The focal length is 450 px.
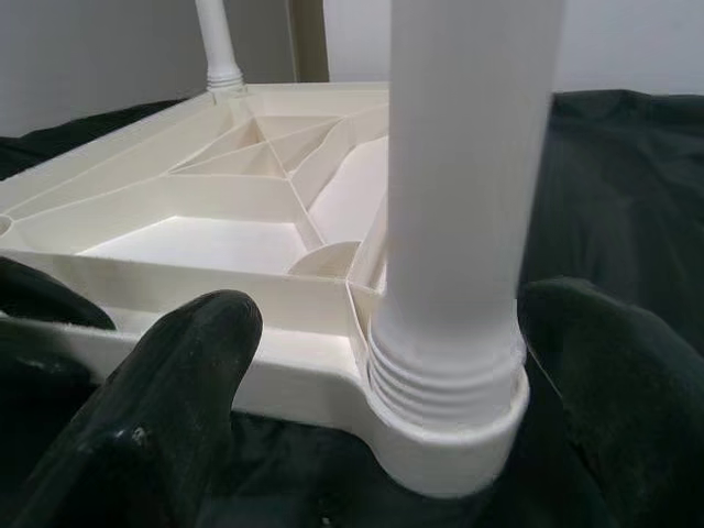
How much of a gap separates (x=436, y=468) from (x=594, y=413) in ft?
0.215

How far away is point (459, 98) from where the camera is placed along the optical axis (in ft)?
0.276

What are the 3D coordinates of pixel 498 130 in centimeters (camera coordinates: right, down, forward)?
(2.8, -2.5, 8.6)

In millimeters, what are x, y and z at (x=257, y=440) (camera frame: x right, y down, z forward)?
(-33, 64, 157)

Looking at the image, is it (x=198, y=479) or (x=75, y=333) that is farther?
(x=75, y=333)

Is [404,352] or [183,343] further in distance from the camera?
[404,352]

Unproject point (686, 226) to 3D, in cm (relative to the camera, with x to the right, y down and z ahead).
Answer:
(20.7, -2.0, 27.5)

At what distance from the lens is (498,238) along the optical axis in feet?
0.318

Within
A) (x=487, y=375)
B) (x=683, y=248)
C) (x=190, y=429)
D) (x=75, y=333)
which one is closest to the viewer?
(x=190, y=429)

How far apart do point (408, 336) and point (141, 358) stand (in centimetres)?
6.9

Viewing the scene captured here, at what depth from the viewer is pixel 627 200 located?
310 mm

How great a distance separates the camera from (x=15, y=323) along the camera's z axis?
162 millimetres

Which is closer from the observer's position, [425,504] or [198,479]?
[198,479]

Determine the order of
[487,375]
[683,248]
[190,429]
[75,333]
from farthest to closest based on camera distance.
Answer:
[683,248], [75,333], [487,375], [190,429]

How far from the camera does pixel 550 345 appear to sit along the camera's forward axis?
8.9cm

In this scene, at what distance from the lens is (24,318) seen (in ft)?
0.537

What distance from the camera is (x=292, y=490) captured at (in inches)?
5.52

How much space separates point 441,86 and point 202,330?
0.205 ft

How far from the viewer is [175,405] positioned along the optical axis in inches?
2.48

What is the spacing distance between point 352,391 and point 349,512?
0.035 meters

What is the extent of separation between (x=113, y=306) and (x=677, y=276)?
0.903 ft

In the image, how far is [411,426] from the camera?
126mm

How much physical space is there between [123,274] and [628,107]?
52.4cm
